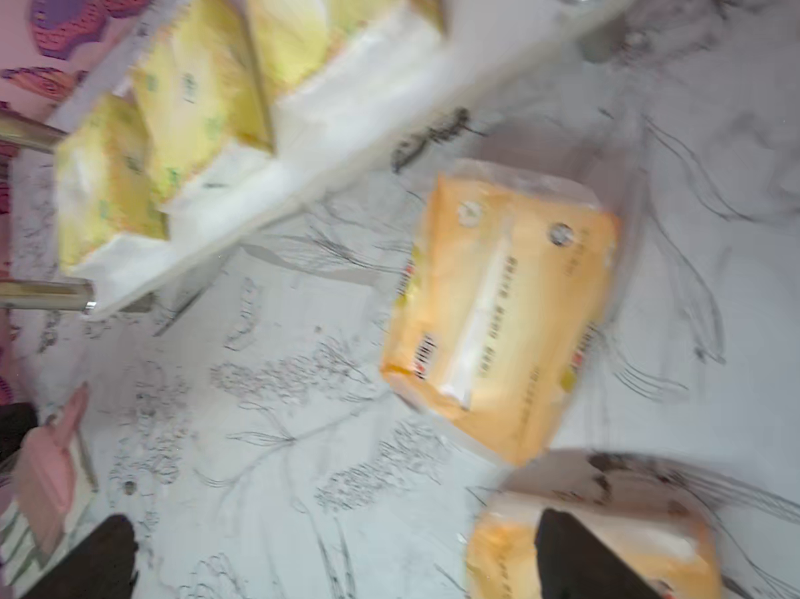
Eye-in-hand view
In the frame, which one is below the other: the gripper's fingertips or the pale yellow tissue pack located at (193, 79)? The gripper's fingertips.
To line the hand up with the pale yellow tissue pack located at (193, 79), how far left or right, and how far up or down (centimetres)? 10cm to the left; 7cm up.
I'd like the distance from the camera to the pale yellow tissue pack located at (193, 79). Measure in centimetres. Approx. 32cm.
